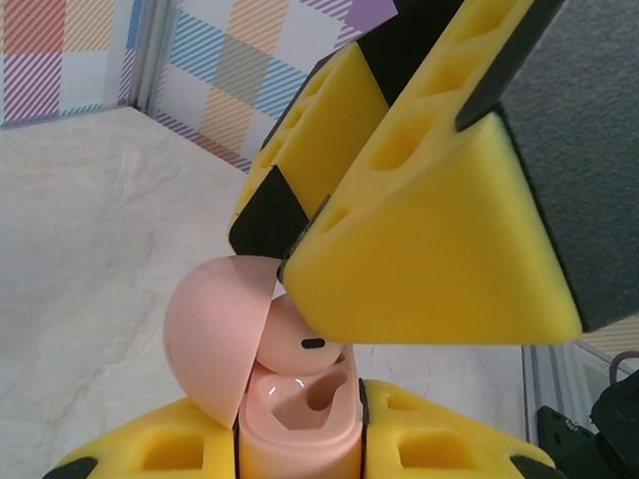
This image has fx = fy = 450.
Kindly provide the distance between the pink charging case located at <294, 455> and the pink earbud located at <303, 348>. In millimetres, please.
17 mm
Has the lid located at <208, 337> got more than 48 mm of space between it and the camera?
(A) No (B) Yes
B
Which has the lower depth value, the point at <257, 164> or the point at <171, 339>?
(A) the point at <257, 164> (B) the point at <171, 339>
B
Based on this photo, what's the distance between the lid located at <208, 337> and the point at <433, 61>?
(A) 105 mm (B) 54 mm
B
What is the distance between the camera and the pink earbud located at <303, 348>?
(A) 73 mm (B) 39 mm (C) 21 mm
A
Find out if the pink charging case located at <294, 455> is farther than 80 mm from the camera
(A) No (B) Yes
A
